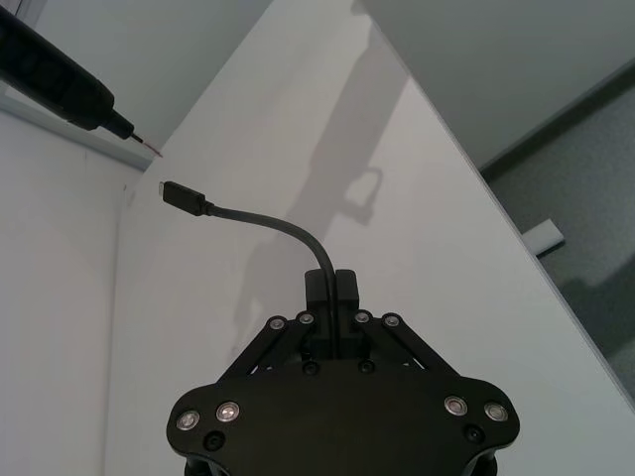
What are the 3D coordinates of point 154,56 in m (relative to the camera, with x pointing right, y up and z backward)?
(-0.319, 0.361, -0.761)

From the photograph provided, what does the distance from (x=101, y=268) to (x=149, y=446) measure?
40.1 cm

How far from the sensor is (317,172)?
37.8 cm

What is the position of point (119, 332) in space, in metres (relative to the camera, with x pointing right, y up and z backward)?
(-0.309, -0.146, -0.609)

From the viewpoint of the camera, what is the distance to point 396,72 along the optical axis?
13.42 inches

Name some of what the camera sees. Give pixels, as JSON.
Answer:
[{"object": "cable", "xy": [277, 227]}, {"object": "plug", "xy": [181, 195]}]

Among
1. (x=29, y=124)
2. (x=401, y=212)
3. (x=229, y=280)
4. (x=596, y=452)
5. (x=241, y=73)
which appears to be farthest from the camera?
(x=29, y=124)

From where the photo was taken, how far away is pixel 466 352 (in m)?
0.223

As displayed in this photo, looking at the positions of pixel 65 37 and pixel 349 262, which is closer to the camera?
pixel 349 262

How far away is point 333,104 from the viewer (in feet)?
1.291

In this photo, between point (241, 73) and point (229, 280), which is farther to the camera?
point (241, 73)

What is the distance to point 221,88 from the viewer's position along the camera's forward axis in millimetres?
652

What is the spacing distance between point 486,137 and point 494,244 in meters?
0.953

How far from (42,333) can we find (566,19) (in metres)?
1.155

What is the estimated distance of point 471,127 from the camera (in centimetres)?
102.9

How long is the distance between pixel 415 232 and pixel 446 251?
0.098 ft

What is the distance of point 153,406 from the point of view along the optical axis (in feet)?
1.482

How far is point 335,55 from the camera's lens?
42.2 cm
